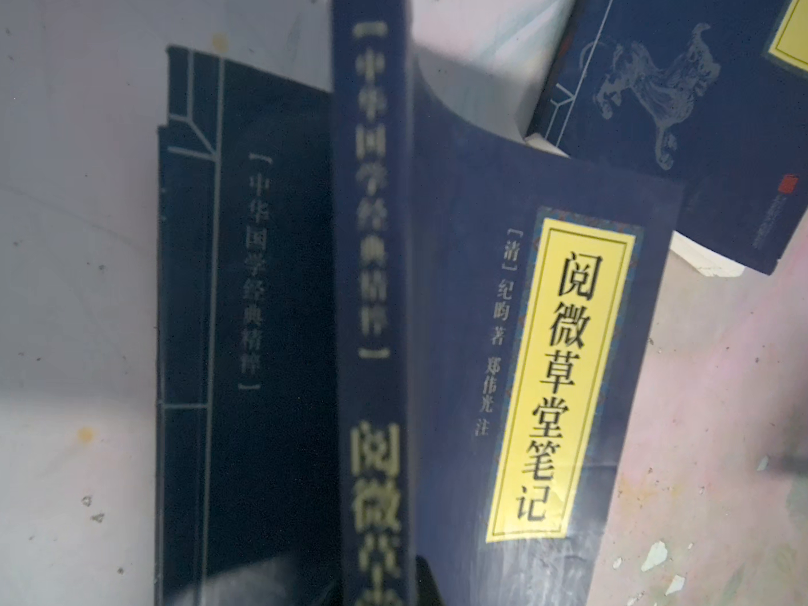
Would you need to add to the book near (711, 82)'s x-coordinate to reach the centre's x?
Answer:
no
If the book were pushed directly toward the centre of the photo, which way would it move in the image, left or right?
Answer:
left
